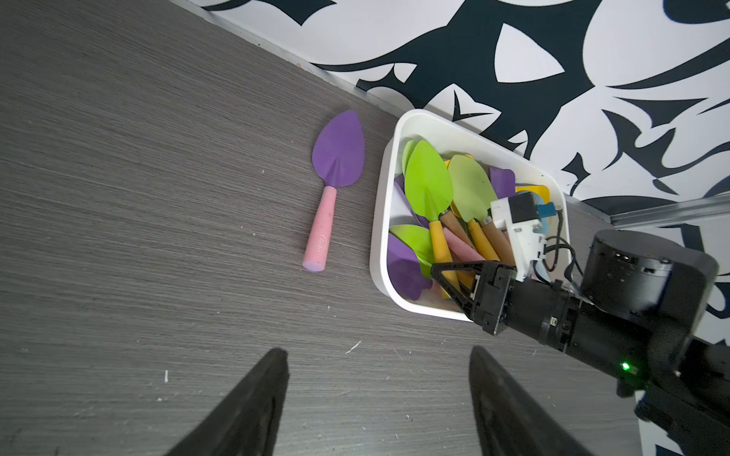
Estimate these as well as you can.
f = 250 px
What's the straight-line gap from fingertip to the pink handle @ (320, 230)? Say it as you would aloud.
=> twenty-two centimetres
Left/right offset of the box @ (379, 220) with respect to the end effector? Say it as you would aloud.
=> one centimetre right
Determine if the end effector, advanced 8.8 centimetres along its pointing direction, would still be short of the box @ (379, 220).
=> yes
